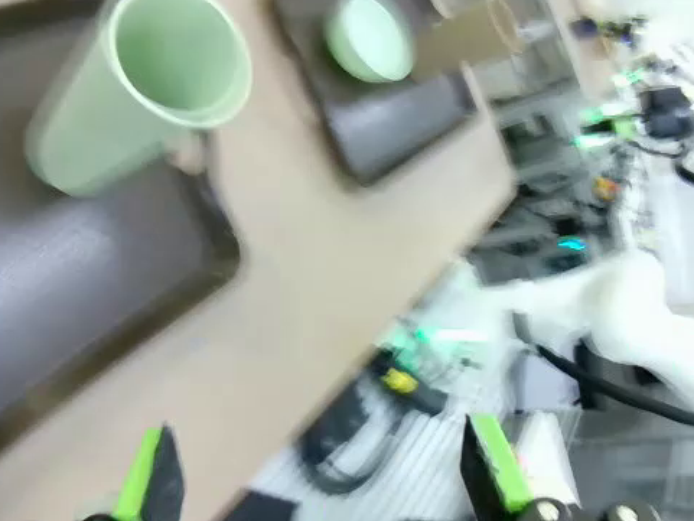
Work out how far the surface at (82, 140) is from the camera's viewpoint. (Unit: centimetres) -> Looks like 26.9 centimetres.
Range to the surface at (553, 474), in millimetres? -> 1145 millimetres, roughly.
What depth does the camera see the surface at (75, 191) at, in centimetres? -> The camera is 33.9 centimetres from the surface at (75, 191).
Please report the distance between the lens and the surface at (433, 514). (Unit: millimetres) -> It's roughly 876 millimetres from the lens.
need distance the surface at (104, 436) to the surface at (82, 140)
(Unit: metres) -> Roughly 0.210 metres.
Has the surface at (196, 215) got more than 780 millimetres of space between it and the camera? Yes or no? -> No.
